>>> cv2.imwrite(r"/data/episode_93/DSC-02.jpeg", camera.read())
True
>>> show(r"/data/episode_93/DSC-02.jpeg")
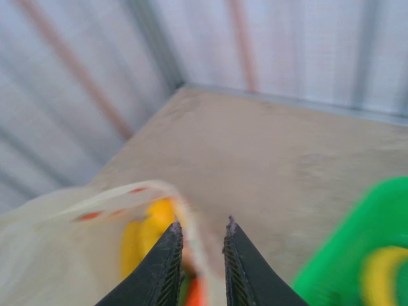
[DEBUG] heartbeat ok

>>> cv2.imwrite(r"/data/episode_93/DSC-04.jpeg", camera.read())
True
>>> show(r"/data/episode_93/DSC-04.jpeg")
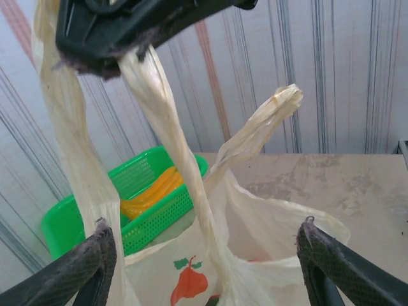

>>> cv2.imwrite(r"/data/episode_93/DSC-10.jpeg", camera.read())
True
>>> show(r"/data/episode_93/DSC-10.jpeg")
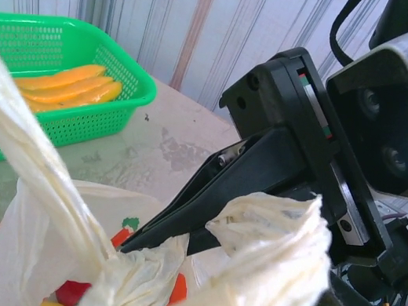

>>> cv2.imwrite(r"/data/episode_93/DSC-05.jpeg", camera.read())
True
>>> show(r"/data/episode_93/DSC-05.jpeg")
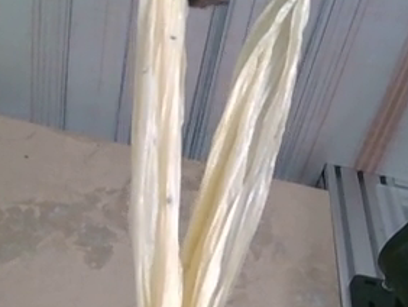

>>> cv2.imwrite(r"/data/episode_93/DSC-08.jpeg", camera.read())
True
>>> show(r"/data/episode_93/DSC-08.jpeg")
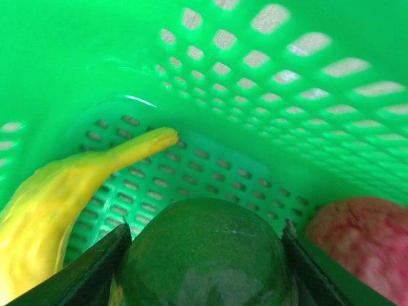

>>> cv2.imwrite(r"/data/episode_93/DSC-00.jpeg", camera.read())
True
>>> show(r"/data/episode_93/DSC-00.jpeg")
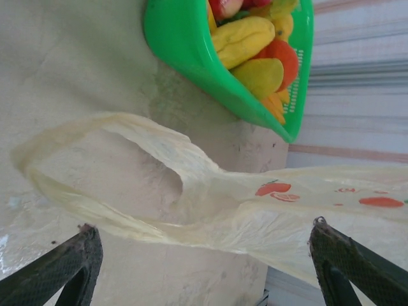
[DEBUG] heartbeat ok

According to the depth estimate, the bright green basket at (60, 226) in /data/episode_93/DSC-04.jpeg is 0.592 m from the camera.
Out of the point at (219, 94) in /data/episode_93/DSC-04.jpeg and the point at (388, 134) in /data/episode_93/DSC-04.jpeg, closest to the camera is the point at (388, 134) in /data/episode_93/DSC-04.jpeg.
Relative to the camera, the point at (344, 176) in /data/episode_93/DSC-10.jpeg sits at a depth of 0.128 m.
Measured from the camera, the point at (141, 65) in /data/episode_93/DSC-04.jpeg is 0.070 m away.
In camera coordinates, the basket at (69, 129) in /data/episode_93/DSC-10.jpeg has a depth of 0.453 m.
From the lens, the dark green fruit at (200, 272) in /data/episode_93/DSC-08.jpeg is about 0.068 m away.
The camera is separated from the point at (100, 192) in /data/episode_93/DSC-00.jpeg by 0.238 m.
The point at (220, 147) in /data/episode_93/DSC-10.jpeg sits 0.638 m from the camera.
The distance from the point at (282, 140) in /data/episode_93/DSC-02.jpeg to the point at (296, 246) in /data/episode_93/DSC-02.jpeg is 0.231 m.
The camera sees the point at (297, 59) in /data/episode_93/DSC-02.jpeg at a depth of 0.556 m.
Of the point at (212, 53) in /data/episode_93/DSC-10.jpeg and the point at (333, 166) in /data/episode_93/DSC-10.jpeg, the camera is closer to the point at (333, 166) in /data/episode_93/DSC-10.jpeg.
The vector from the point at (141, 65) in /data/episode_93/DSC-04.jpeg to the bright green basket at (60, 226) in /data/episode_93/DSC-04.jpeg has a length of 0.646 m.
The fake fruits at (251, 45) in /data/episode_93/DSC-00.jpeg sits 0.284 m from the camera.
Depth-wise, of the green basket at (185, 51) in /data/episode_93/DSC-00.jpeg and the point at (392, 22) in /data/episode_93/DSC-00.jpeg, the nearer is the green basket at (185, 51) in /data/episode_93/DSC-00.jpeg.
